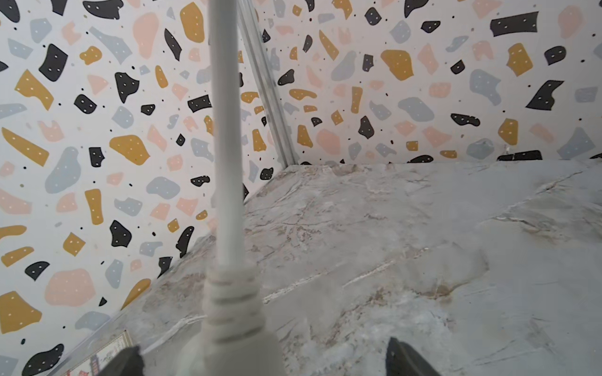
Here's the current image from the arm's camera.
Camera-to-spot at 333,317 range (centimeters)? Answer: 33.6
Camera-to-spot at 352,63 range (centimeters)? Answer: 60.8
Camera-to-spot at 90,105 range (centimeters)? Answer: 42.6
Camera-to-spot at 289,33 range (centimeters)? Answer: 64.3
